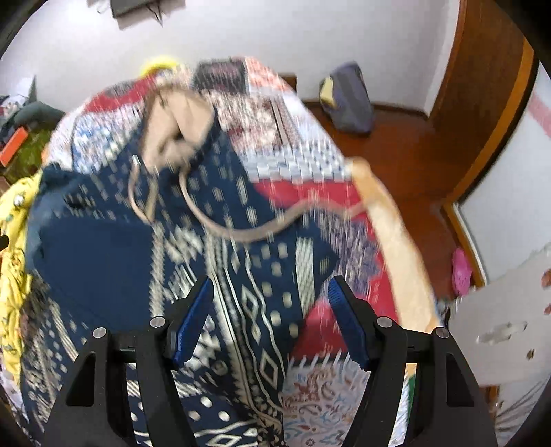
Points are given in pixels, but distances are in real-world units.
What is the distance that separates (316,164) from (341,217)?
0.347 ft

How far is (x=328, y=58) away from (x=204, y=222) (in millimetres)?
1398

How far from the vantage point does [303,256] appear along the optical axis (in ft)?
0.60

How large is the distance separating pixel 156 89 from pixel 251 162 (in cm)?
28.5

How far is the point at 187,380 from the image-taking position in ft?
0.44

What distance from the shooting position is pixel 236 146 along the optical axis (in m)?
0.37

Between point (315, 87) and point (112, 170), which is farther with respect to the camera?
point (315, 87)

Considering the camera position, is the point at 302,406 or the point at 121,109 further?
the point at 121,109

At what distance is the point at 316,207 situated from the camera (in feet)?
0.80

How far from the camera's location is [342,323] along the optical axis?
0.09 m

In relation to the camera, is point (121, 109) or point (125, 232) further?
point (121, 109)

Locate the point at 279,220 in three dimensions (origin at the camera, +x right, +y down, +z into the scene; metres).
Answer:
(0.010, -0.007, 0.208)

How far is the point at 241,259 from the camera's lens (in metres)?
0.19

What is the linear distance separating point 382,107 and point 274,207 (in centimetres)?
173.7

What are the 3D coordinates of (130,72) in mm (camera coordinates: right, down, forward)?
(-842, -949, 815)

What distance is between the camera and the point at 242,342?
0.484ft

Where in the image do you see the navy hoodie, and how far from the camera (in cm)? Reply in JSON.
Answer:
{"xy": [220, 261], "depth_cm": 18.5}

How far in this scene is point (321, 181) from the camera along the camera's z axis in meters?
0.27
